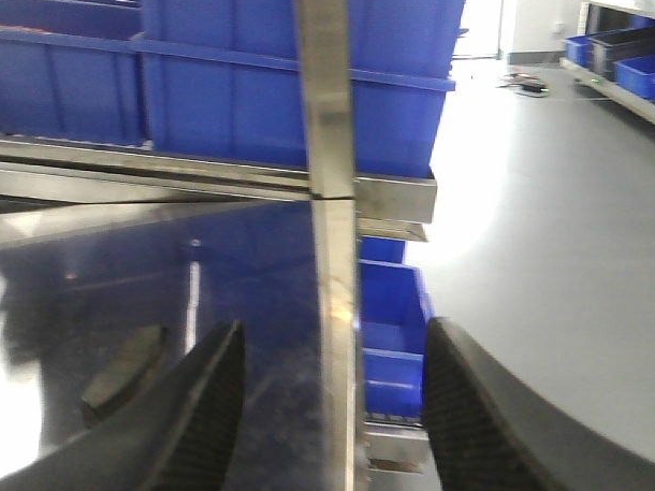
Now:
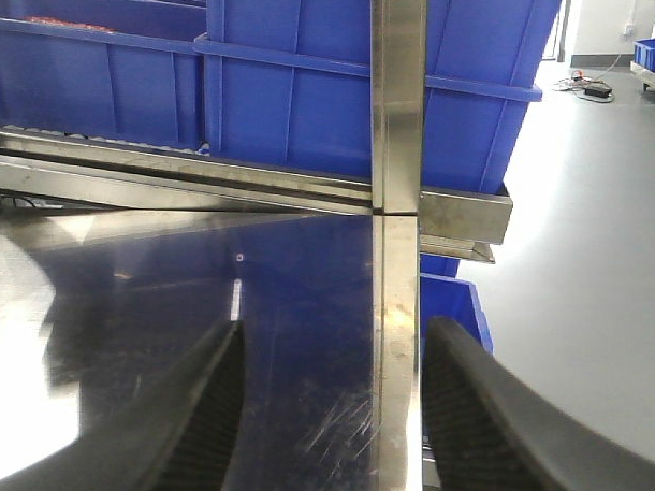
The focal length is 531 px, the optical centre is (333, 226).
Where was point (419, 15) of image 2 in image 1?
[341, 13]
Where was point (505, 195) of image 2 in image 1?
[431, 178]
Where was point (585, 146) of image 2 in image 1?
[521, 138]
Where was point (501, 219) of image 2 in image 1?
[429, 200]
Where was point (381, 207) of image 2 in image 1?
[319, 193]
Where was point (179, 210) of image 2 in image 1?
[127, 202]
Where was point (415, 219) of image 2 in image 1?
[350, 202]
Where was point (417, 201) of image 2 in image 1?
[351, 186]
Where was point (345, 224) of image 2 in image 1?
[286, 209]
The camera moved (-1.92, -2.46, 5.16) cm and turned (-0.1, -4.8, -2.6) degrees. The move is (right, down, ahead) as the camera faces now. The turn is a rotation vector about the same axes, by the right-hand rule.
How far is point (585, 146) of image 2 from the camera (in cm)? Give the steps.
Same point in image 1: (521, 138)
Lens distortion: small
Corrected for the turn = (521, 138) rotated by (0.1, 4.8, 2.6) degrees = (577, 144)
Parallax in x = 577 − 585 = -8 px, too small to triangulate
Depth by eye ≈ 292.4 cm
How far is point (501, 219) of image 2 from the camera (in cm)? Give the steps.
Same point in image 1: (429, 200)
Lens distortion: small
Corrected for the turn = (429, 200) rotated by (0.1, 4.8, 2.6) degrees = (477, 204)
Parallax in x = 477 − 501 = -24 px
Pixels from centre = 477 − 333 = 144 px
Depth = (focal length × move right − pixels from centre × move ahead) ÷ parallax = (531 × (-1.92) − 144 × 5.16) ÷ (-24) = (-1019.52 − 743.04) ÷ (-24) = -1762.56 ÷ (-24) = 73.4 cm
